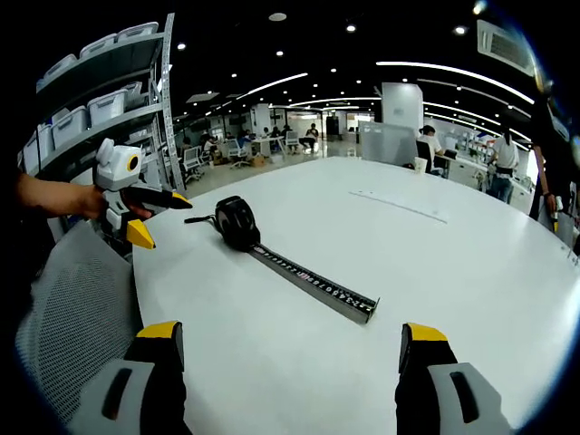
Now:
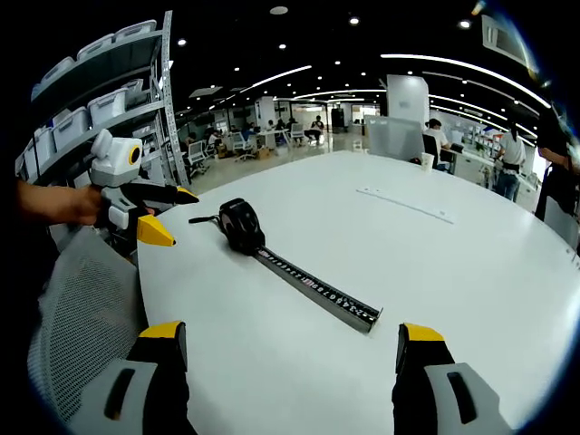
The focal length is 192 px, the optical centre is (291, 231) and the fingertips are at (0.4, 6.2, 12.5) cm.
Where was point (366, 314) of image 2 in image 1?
[363, 305]
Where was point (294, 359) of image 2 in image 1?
[291, 351]
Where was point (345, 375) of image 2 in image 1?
[343, 367]
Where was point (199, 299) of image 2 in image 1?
[194, 295]
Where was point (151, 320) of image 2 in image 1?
[146, 318]
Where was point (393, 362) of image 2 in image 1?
[397, 362]
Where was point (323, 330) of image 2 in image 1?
[319, 322]
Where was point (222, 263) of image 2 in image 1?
[217, 260]
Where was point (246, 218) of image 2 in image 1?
[242, 214]
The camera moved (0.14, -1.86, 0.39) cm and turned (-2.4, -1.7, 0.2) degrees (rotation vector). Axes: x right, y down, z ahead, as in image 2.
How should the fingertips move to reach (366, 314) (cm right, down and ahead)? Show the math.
Same point in image 1: (363, 305)
Lens distortion: too large to triangulate
Estimated depth ≈ 18.9 cm
Right of the camera ≈ 8.3 cm
Down from the camera ≈ 9.4 cm
From the fingertips = (right, down, depth) − fingertips = (8.3, 9.4, 18.9) − (0.4, 6.2, 12.5) = (7.9, 3.2, 6.4) cm
Between the fingers? no
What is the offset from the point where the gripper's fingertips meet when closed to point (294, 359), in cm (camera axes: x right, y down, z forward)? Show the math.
Same point in image 1: (291, 351)
Lens distortion: too large to triangulate
Estimated depth ≈ 16.7 cm
Right of the camera ≈ 0.3 cm
Down from the camera ≈ 13.2 cm
From the fingertips = (right, down, depth) − fingertips = (0.3, 13.2, 16.7) − (0.4, 6.2, 12.5) = (-0.1, 7.0, 4.2) cm
Between the fingers? no
